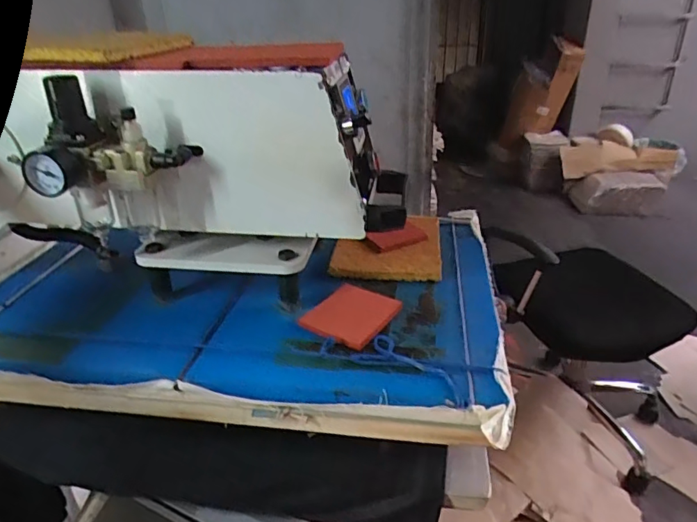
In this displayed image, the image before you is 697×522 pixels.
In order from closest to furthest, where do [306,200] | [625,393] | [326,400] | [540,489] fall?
1. [326,400]
2. [306,200]
3. [540,489]
4. [625,393]

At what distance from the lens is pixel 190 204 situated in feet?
1.714

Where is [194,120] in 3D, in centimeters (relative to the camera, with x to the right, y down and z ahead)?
(-14.4, -13.1, 47.8)

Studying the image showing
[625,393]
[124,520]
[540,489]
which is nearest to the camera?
[124,520]

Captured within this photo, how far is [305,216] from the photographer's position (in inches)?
20.09

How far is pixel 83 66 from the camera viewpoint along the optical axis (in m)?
0.462

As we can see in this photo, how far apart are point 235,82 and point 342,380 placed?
284 millimetres

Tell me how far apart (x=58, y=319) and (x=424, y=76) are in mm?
1309

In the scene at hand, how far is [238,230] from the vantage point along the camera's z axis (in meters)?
0.526

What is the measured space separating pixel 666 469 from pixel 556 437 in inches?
15.07

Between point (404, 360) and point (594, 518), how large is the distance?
1.308 meters

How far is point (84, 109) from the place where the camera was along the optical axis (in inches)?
18.48

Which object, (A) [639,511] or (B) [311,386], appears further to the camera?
(A) [639,511]

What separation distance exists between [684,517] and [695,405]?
1.726 ft

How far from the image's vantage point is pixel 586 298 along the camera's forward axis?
5.183 feet

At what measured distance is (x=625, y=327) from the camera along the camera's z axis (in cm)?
156.4

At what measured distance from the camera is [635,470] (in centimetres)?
157.0

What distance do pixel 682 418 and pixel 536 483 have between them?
2.405 ft

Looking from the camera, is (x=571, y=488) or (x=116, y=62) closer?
(x=116, y=62)

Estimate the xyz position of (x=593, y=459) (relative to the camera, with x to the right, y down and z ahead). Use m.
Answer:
(0.786, 0.640, 1.645)

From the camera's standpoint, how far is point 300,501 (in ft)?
1.806

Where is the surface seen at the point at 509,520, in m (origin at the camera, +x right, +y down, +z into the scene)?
(0.461, 0.742, 1.463)

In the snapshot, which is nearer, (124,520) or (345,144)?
(345,144)
